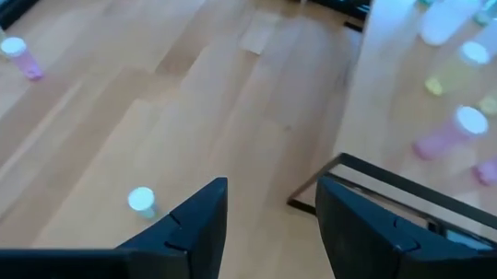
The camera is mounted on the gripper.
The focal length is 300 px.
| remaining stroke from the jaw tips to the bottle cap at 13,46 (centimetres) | 31.2 |
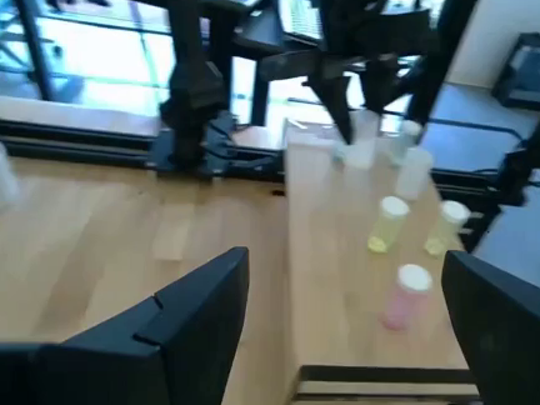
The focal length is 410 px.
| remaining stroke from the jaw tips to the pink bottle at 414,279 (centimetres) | 18.8 |
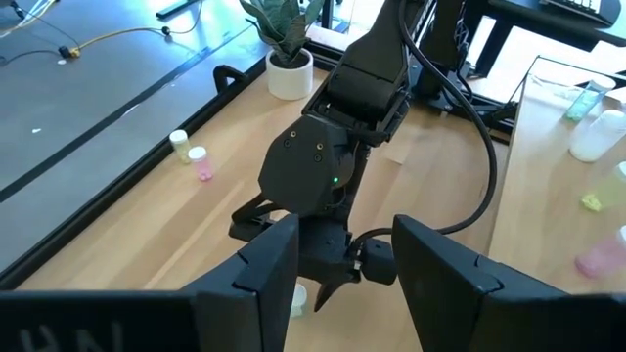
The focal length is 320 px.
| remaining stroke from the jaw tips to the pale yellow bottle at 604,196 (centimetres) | 22.1 |
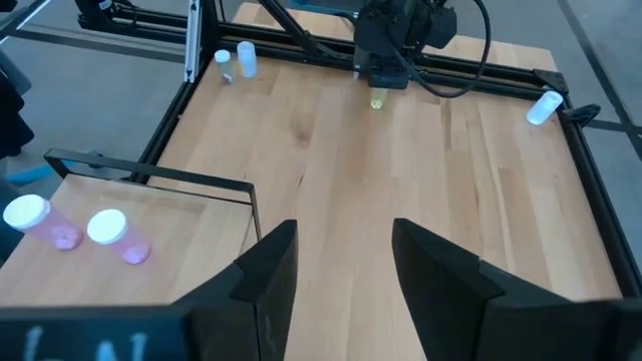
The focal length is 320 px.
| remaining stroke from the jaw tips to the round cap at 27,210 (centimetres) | 12.6 |
